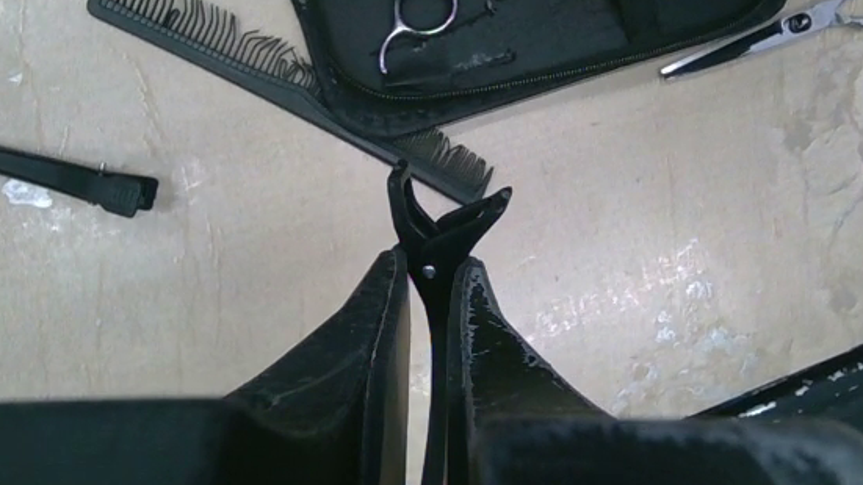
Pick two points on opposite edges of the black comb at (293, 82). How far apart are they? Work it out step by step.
Real size ≈ 2.1 cm
Edges: (281, 106), (305, 60)
Size in the image = √((305 - 281)² + (106 - 60)²) = 52 px
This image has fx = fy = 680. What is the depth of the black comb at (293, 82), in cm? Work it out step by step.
Depth = focal length × real size / size in the image = 680 × 2.1 / 52 = 27.5 cm
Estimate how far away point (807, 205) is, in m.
0.314
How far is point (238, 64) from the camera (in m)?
0.267
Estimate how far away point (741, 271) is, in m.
0.307
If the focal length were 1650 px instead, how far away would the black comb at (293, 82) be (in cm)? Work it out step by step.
Depth = focal length × real size / size in the image = 1650 × 2.1 / 52 = 66.6 cm
